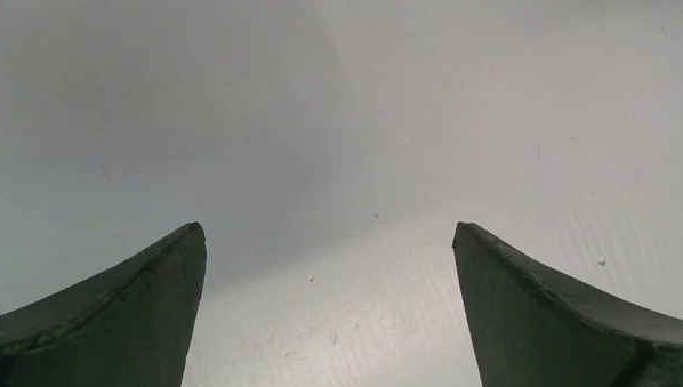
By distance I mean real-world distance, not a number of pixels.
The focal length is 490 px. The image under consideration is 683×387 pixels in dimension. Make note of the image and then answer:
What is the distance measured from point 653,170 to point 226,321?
220 mm

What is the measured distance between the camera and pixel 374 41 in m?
0.207

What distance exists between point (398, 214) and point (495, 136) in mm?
59

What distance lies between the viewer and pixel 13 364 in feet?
0.199

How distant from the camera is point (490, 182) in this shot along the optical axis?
224mm

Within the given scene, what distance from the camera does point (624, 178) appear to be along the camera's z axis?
24.5 centimetres

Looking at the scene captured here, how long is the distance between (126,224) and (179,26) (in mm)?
78

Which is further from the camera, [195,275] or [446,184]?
[446,184]

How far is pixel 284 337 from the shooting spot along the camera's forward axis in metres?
0.200

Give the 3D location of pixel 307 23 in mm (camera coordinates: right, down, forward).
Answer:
(-14, -70, 199)

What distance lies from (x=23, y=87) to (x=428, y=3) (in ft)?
0.541

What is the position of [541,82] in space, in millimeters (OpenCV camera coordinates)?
(95, -52, 230)

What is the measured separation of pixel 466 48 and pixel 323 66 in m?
0.067

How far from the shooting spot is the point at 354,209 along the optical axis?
0.207 m

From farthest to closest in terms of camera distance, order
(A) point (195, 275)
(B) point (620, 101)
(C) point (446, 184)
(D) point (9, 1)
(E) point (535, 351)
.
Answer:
1. (B) point (620, 101)
2. (C) point (446, 184)
3. (D) point (9, 1)
4. (A) point (195, 275)
5. (E) point (535, 351)

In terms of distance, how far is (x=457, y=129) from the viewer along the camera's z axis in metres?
0.219

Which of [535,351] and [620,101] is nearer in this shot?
[535,351]

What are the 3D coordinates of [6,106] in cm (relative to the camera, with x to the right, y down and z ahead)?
(-11.9, -3.1, 17.0)

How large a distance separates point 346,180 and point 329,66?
4.8 centimetres

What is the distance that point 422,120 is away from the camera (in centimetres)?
21.4

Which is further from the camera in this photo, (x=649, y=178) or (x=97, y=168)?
(x=649, y=178)

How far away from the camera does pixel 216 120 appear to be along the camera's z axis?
19.0 cm

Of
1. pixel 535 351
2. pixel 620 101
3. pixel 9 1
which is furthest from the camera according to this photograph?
pixel 620 101
